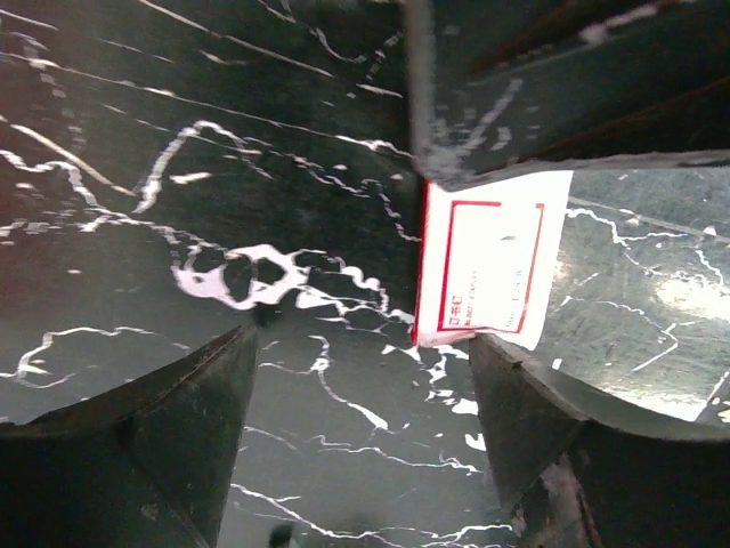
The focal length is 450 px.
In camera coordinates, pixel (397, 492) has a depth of 7.6 in.
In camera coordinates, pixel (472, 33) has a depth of 2.6 in.
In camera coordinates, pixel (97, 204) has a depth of 5.5 in.
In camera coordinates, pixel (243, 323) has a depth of 6.2 in.
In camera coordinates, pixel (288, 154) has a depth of 5.2 in.
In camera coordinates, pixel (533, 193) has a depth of 5.1 in.
